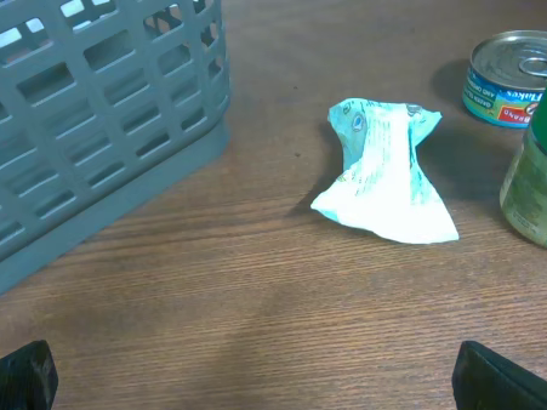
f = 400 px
How far off is the tin can seen at 517,60 from the fingertips in each gripper direction? Answer in cm.
Answer: To get to the tin can seen at 517,60: 18.8 centimetres to the right, 5.8 centimetres up and 23.5 centimetres forward.
For alignment with the basket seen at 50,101, how much vertical motion in the tool frame does the gripper need? Answer in cm.
Answer: Roughly 4.1 centimetres up.
Does reaching the basket mean moving the hand left or right?
Answer: For the basket, it's left.
how far till the fingertips are even with the basket
Answer in cm.
Answer: Approx. 13.9 centimetres.
